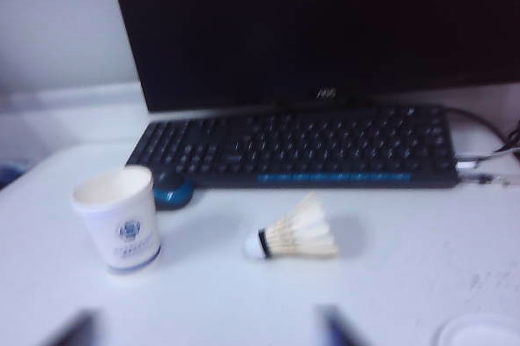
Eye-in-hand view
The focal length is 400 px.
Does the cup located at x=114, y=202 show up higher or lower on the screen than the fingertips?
In the picture, the cup located at x=114, y=202 appears higher than the fingertips.
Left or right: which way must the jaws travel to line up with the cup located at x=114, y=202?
Left, as far as I can tell.
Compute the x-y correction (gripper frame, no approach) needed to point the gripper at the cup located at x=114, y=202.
The gripper should go 11.4 cm left and 13.6 cm down.
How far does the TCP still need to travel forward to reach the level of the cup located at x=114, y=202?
Close to 21.1 cm.
